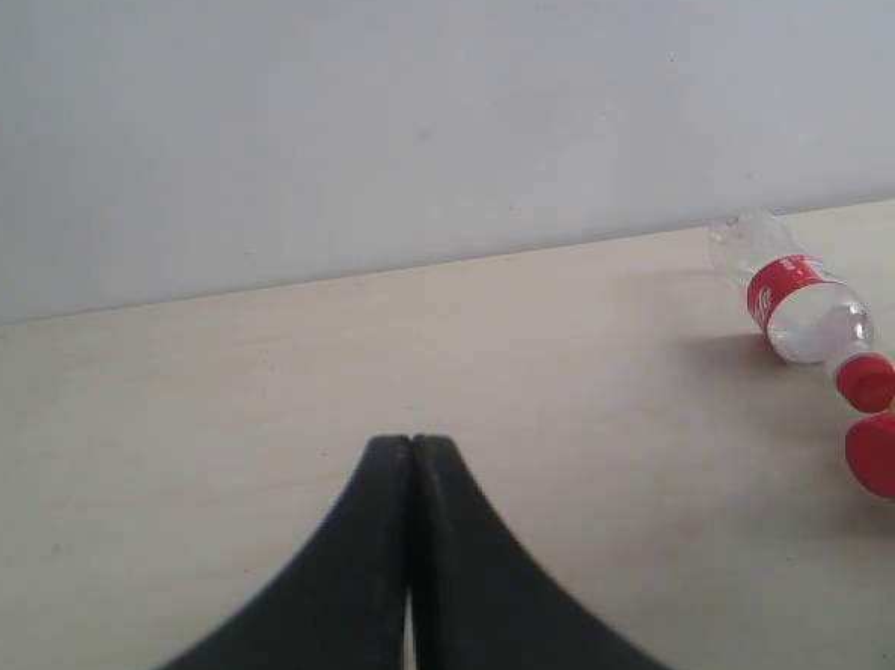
The TCP must translate sideways to align with the red cap at (867, 378), by 24.1 cm right.
The left/right displacement of the bottle at (812, 318) relative to the tool tip is 25.5 cm right.
The approach-axis offset between the TCP and the bottle at (812, 318) is 34.1 cm.
Along the tool axis, the red cap at (867, 378) sits beyond the tool tip by 25.7 cm.
